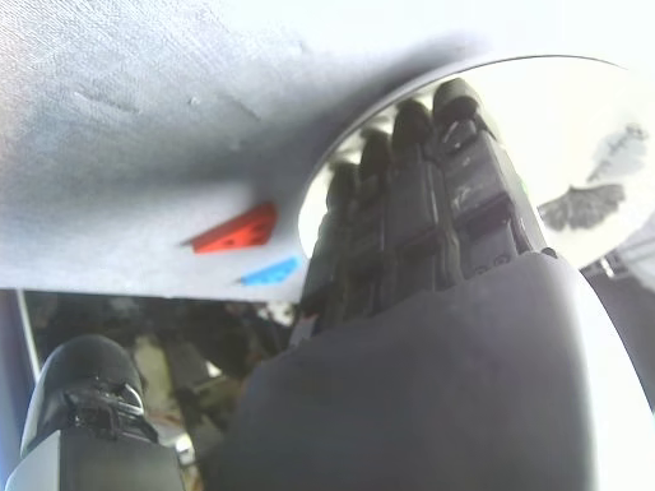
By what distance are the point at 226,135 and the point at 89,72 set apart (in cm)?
5.5

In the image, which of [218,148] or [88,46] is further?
[218,148]

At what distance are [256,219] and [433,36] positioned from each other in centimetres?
13.0

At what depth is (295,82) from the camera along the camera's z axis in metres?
0.141

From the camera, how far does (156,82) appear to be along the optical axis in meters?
0.117

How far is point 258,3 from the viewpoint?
0.345 feet

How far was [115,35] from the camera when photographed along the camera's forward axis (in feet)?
0.321

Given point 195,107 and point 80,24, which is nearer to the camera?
point 80,24

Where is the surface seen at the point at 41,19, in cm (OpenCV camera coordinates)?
(-6.0, -4.7, 8.7)

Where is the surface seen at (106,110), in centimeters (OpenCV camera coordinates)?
(-6.3, -3.8, 11.9)

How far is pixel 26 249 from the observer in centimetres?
17.6

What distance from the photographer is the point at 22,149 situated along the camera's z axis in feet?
0.395

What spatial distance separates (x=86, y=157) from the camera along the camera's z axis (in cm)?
13.6

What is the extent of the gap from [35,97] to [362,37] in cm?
9.4

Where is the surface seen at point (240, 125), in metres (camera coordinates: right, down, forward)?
(-0.032, -0.044, 0.153)

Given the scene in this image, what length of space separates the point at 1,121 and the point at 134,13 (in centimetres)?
4.8

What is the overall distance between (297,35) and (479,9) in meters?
0.065

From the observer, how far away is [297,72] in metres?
0.137

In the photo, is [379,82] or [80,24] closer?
[80,24]

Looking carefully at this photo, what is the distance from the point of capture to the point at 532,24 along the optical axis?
0.512 ft
